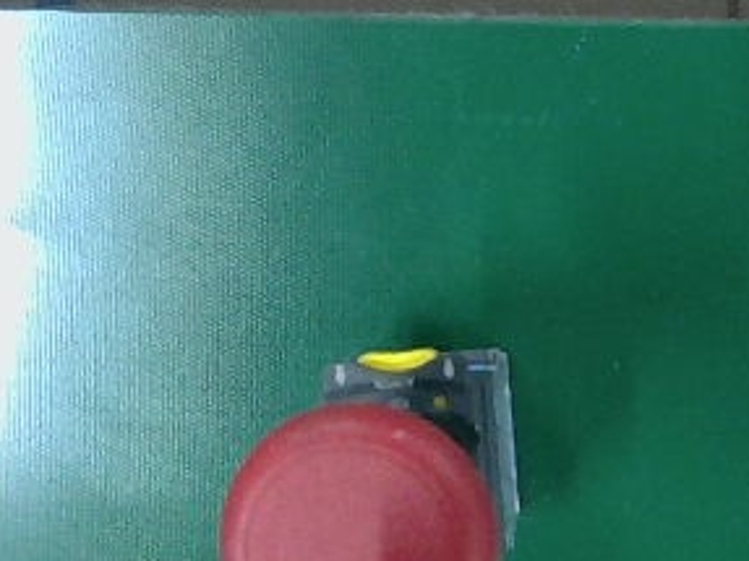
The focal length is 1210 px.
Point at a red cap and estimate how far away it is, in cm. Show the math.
Location: (356, 520)
Edge pixels: (220, 544), (499, 544)
Size in the image = 499 - 220 = 279 px
Real size ≈ 3.9 cm
Depth = focal length * real size / size in the image = 1210 * 3.9 / 279 = 16.9 cm
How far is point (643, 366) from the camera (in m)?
0.227
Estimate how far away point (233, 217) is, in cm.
23.0
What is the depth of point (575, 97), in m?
0.223
